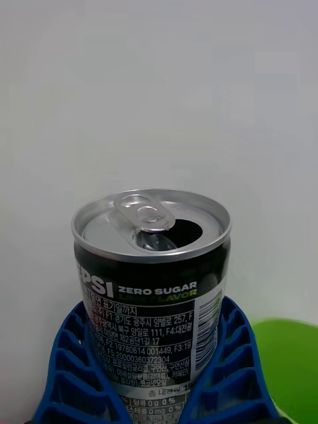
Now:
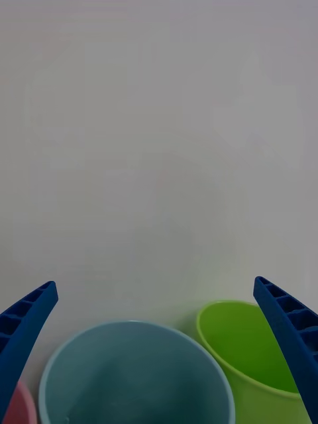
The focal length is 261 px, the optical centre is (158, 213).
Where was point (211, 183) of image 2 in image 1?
[249, 187]
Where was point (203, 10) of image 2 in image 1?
out of view
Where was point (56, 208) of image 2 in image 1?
[70, 233]
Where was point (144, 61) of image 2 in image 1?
[165, 46]
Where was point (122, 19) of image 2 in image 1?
out of view
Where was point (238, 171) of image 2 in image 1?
[280, 170]
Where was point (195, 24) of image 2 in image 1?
out of view
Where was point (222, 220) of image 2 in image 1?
[261, 227]
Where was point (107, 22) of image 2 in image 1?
[118, 0]
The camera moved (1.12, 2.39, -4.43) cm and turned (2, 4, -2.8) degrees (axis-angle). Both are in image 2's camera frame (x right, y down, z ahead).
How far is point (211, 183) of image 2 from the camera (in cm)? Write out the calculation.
In image 1: (249, 187)
Lens distortion: small
Without the rotation = (249, 187) rotated by (-2, -4, 2.8) degrees = (230, 201)
Parallax in x = 230 - 211 = 19 px
Pixels from centre = 230 - 158 = 72 px
Depth = (focal length * move right - pixels from centre * move ahead) / parallax = (261 * 1.12 - 72 * (-4.43)) / 19 = (292.32 - (-318.96)) / 19 = 611.28 / 19 = 32.2 cm
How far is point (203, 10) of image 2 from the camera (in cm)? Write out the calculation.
In image 1: out of view, so can't triangulate
Estimated depth ~ 27.3 cm
